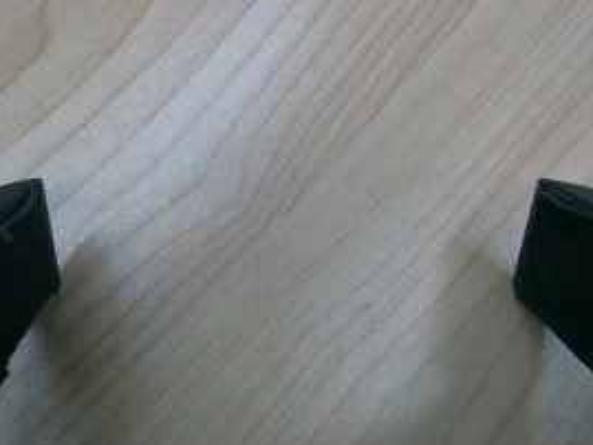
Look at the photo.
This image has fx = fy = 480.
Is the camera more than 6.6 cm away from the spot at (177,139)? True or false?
true
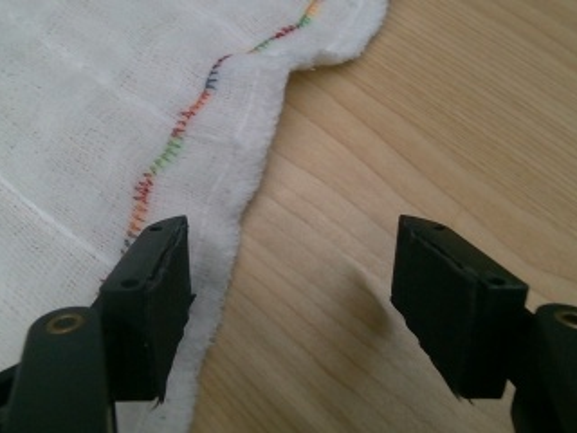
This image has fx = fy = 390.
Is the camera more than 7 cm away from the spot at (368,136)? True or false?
true
